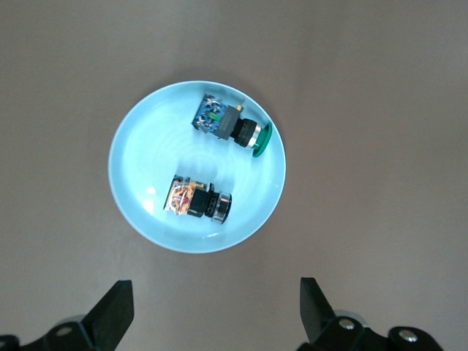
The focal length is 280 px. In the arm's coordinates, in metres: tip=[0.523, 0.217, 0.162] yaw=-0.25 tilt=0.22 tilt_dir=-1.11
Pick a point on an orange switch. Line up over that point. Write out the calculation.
Orange switch: at (199, 201)
Spot straight below the gripper: (206, 205)
Error right in the image ≈ -0.006 m
Error up in the image ≈ 0.005 m
Image right, in the arm's axes = (cos(yaw), sin(yaw)) = (cos(-0.25), sin(-0.25)) = (0.969, -0.247)
Image up, in the arm's axes = (-sin(yaw), cos(yaw)) = (0.247, 0.969)
Move = error right × image right + error up × image up = -0.006 × (0.969, -0.247) + 0.005 × (0.247, 0.969) = (-0.005, 0.006) m
Goal = tip + move = (0.523, 0.217) + (-0.005, 0.006) = (0.518, 0.223) m
Length of the move = √((-0.005)² + 0.006²) = 0.008 m
Lined up before the move (within 0.02 m)? 0.008 < 0.02, so yes
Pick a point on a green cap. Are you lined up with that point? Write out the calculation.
Green cap: at (264, 140)
Spot straight below the gripper: (206, 205)
Error right in the image ≈ 0.062 m
Error up in the image ≈ 0.064 m
Image right, in the arm's axes = (cos(yaw), sin(yaw)) = (cos(-0.25), sin(-0.25)) = (0.969, -0.247)
Image up, in the arm's axes = (-sin(yaw), cos(yaw)) = (0.247, 0.969)
Move = error right × image right + error up × image up = 0.062 × (0.969, -0.247) + 0.064 × (0.247, 0.969) = (0.076, 0.047) m
Goal = tip + move = (0.523, 0.217) + (0.076, 0.047) = (0.599, 0.264) m
Length of the move = √(0.076² + 0.047²) = 0.089 m
Lined up (within 0.02 m)? 0.089 ≥ 0.02, so no
